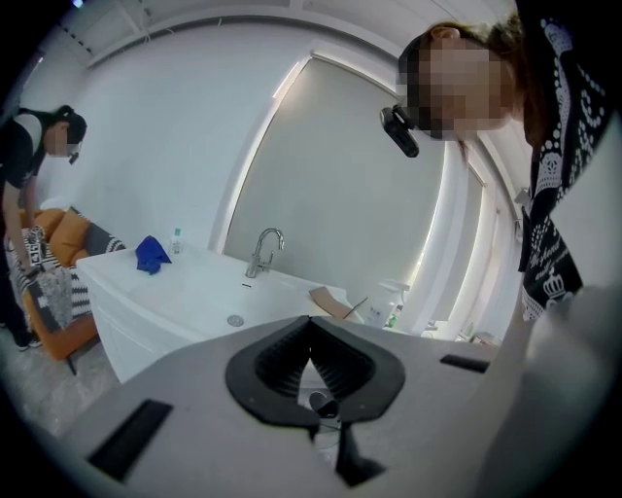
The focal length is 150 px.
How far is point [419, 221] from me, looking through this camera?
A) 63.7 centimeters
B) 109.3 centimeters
B
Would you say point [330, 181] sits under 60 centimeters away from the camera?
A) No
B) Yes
A
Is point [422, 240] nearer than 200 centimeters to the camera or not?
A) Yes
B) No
A
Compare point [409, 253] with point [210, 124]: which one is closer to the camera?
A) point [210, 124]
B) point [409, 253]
A
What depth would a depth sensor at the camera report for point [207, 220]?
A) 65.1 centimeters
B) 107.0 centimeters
A
